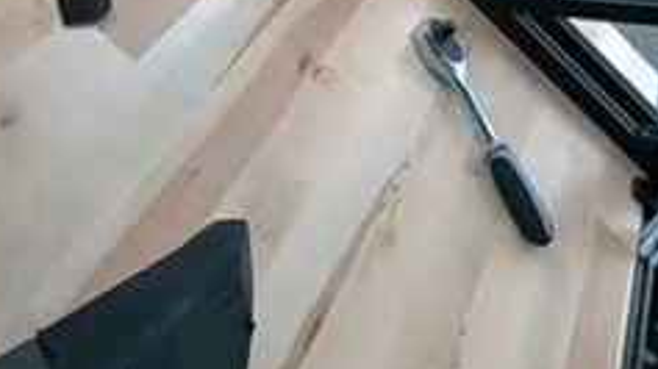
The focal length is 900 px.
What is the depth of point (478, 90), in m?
0.741
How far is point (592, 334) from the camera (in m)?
0.672
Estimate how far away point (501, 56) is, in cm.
79.2
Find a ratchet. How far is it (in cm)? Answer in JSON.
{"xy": [484, 123], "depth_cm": 70.1}
